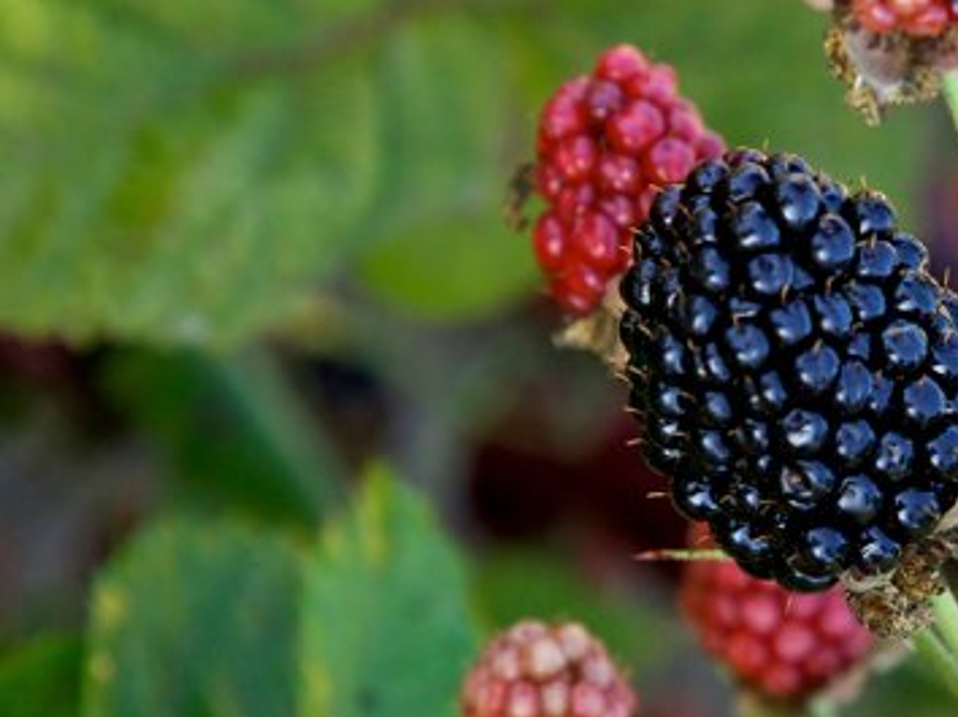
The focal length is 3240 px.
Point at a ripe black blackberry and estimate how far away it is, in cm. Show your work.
Position in the image: (799, 372)
Opposite edges: (702, 166), (891, 566)
Size in the image = √((891 - 702)² + (566 - 166)²) = 442 px
Physical size ≈ 2.4 cm
Distance from the camera = focal length · physical size / size in the image = 3240 · 2.4 / 442 = 17.6 cm
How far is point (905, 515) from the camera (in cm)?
17.9
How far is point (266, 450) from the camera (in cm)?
31.0
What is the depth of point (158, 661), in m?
0.25
